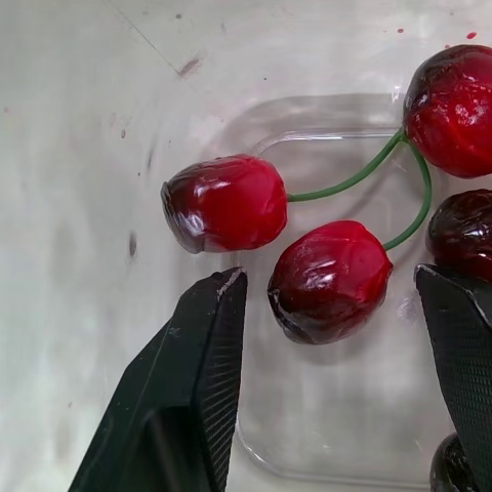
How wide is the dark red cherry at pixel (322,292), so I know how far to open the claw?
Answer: Around 0.03 metres
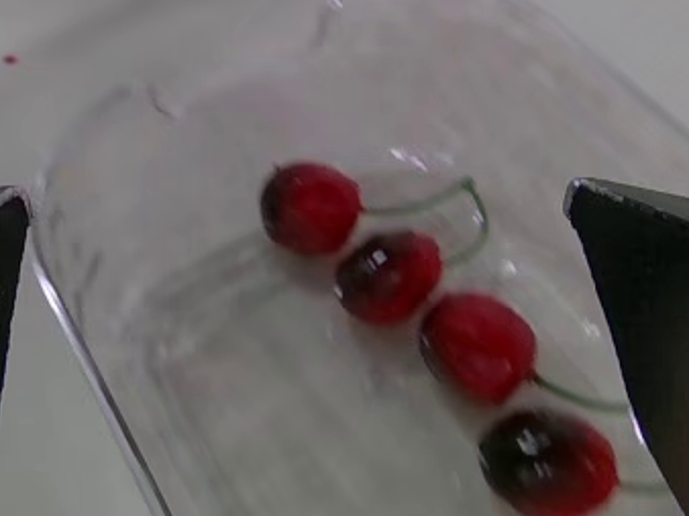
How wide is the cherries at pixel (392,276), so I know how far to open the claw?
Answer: Around 0.03 metres
